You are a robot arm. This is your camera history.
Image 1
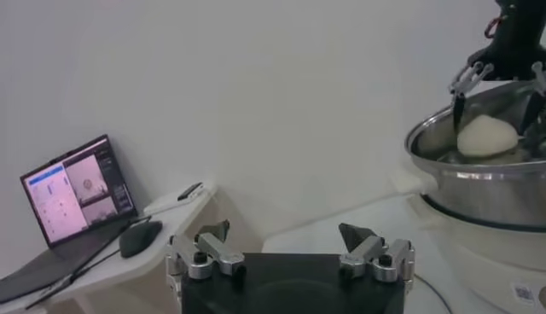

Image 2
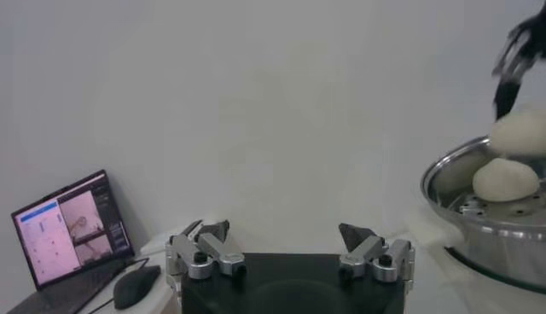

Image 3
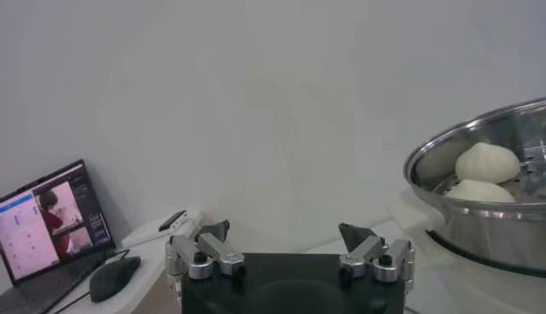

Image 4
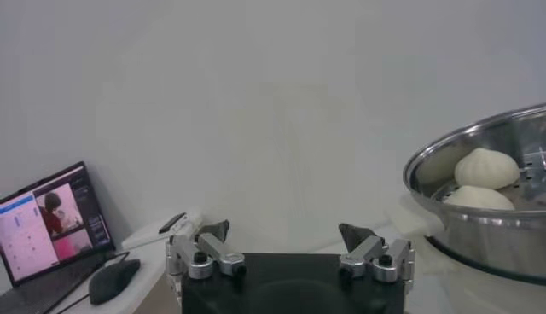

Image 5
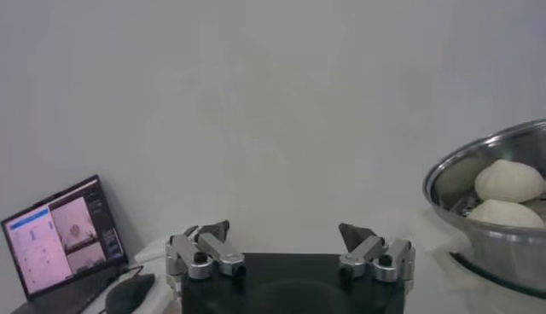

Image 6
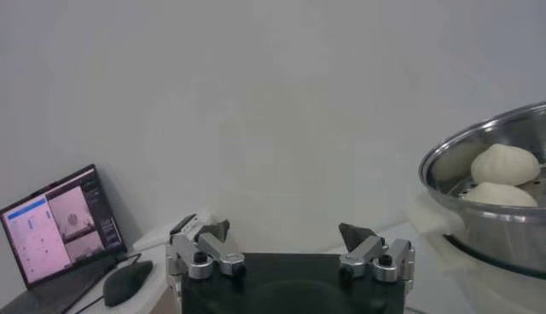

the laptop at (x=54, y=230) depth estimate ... 77.3 cm
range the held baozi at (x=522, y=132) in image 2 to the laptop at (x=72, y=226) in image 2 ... 99.3 cm
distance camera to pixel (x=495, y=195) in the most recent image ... 31.3 cm
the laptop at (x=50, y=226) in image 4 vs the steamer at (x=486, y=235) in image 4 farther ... the laptop
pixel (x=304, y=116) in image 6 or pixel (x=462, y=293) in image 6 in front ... pixel (x=462, y=293) in image 6
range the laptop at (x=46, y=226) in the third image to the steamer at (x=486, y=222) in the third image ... 97.2 cm
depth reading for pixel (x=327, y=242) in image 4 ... 70.9 cm
